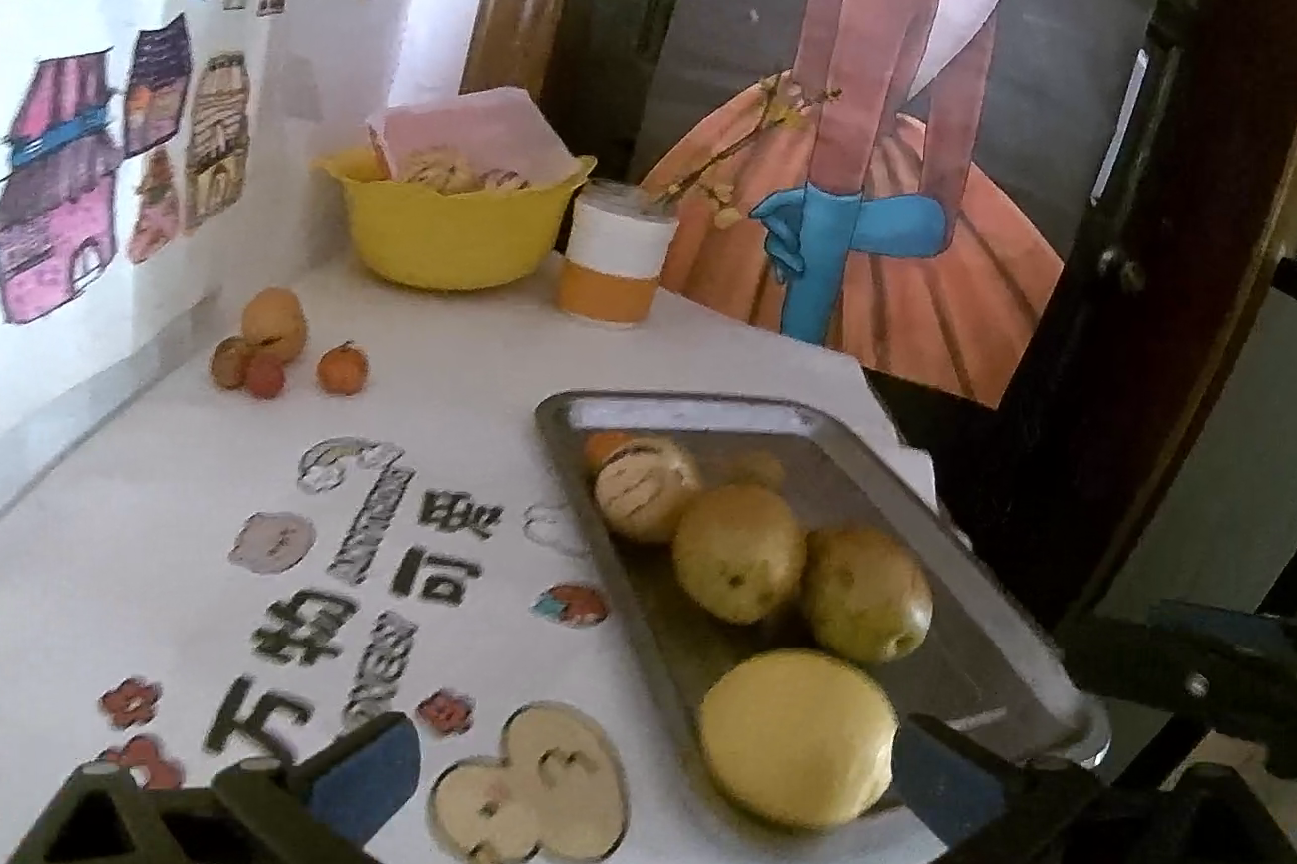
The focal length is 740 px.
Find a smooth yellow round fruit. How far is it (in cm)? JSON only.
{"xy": [796, 728], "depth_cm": 21.0}
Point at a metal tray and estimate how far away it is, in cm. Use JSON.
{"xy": [985, 669], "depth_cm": 31.4}
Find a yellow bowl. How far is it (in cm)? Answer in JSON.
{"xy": [419, 237], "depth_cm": 47.9}
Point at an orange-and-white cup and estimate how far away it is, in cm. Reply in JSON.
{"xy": [625, 232], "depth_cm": 51.9}
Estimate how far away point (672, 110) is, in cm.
77.2
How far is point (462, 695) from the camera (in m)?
0.24
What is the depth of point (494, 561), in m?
0.30
